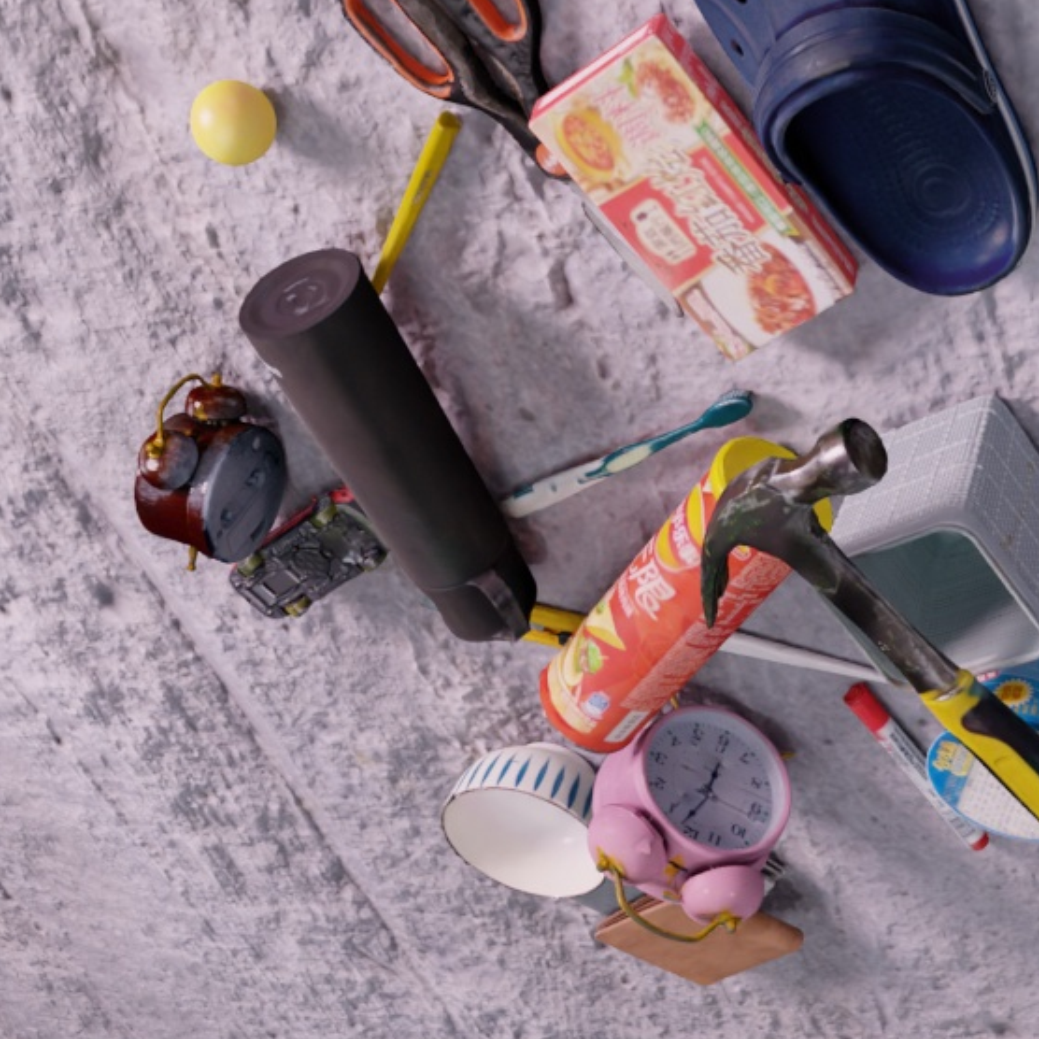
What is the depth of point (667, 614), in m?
0.907
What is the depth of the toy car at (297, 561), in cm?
103.3
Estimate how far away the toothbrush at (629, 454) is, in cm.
92.9
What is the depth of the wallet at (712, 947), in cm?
117.8
